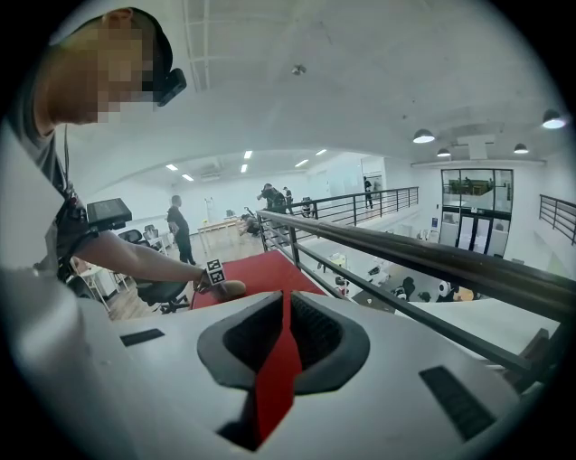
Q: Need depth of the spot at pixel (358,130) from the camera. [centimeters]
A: Around 306.3 cm.
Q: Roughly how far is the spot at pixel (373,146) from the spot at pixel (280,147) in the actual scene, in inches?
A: Around 123.2 in.
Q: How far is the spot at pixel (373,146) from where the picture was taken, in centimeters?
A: Around 346.7 cm.
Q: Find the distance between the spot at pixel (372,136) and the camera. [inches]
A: Around 129.7 in.
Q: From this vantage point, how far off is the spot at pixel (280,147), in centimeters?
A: Around 257.4 cm.
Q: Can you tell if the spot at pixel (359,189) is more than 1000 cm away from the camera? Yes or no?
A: No.
